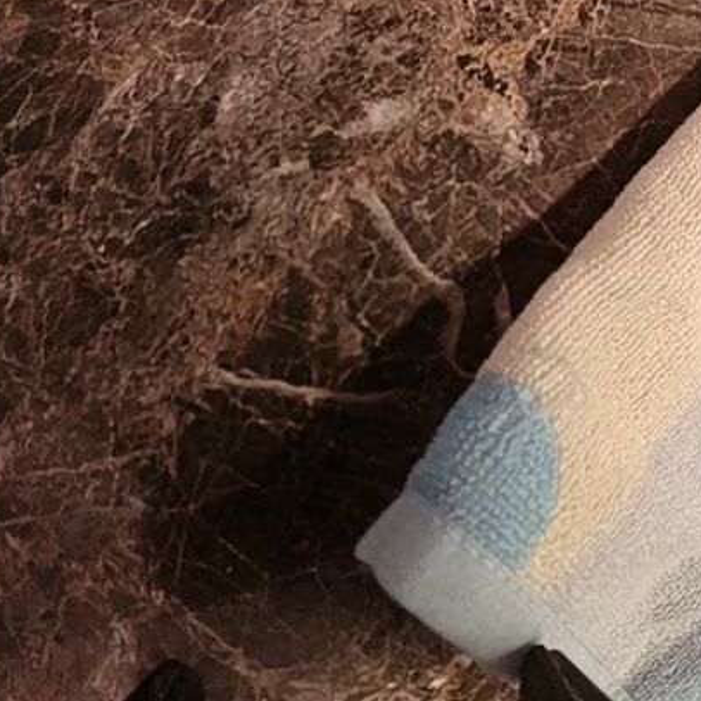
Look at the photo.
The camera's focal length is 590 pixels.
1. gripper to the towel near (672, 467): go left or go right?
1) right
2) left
1) right
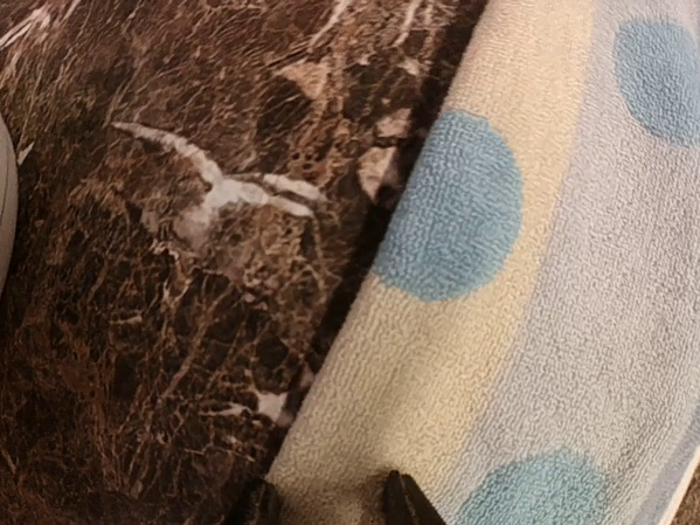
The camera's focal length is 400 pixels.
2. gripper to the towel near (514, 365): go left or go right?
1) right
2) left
1) right
